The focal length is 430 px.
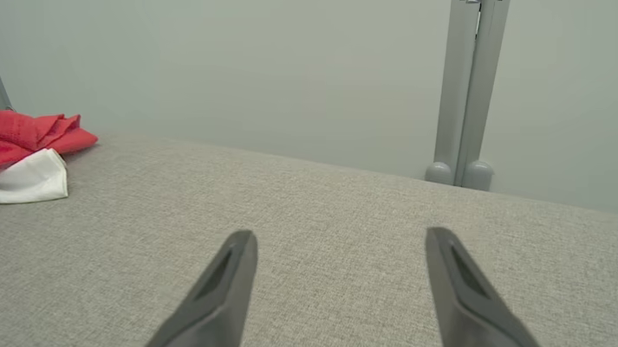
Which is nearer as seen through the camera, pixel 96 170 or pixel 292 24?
pixel 96 170

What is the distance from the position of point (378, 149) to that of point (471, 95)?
0.16m

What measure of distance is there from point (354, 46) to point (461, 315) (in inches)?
22.63

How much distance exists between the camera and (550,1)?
510 mm

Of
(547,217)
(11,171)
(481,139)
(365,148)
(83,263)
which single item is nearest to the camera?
(83,263)

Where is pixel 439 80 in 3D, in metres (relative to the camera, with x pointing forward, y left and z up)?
(0.589, -0.181, 0.127)

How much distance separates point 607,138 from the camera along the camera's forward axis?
54.6 cm

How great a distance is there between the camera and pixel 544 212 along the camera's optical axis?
0.30 m

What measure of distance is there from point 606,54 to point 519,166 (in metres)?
0.17

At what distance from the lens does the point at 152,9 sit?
0.72 m

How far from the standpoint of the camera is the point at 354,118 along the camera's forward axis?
0.66m

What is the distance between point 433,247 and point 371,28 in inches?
21.39

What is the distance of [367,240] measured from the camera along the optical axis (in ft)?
0.86

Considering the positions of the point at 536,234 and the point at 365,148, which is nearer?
the point at 536,234

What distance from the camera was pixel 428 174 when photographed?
64.3cm

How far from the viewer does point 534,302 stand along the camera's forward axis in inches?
8.24

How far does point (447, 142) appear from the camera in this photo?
623mm

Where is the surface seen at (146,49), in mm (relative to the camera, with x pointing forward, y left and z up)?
(759, 276, 211)

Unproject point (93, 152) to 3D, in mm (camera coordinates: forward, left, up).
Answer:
(412, 202, 19)

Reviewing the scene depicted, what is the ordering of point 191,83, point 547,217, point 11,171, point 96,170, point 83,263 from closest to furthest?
point 83,263 < point 547,217 < point 11,171 < point 96,170 < point 191,83

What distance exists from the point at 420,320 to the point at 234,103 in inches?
23.40

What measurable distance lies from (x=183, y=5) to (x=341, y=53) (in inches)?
10.46
